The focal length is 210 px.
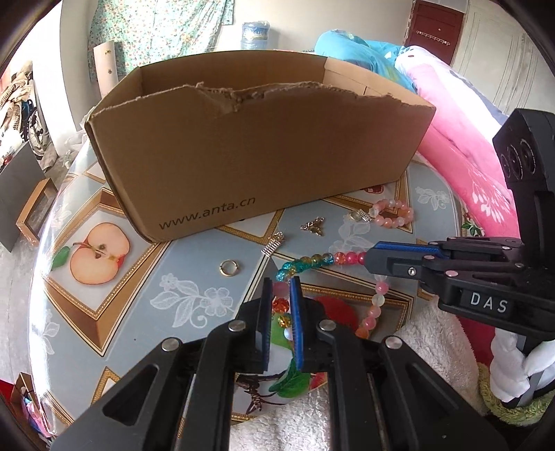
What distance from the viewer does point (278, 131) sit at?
0.122 metres

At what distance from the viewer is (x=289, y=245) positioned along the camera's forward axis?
0.171 metres

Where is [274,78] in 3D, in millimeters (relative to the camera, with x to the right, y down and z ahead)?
(-5, -245, 271)

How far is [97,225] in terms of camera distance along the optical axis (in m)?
0.154

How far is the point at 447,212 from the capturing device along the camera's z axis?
8.47 inches

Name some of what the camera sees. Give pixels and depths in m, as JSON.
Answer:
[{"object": "torn-edged brown cardboard box", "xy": [256, 156], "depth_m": 0.132}, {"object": "glossy patterned bench", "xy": [194, 277], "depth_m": 0.144}]

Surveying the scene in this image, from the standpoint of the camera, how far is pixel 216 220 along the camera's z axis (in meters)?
0.165

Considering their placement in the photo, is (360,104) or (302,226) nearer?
(360,104)

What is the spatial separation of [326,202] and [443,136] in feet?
1.478

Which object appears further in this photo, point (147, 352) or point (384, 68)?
point (384, 68)

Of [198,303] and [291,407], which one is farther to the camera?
[198,303]

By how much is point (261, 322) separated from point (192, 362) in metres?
0.032

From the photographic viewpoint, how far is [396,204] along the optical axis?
0.699 ft

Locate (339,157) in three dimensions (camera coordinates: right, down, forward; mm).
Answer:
(51, -64, 165)

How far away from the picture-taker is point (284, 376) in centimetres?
11.3

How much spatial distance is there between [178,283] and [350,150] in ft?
0.566

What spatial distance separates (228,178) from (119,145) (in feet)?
0.243

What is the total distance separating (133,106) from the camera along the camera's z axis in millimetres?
70
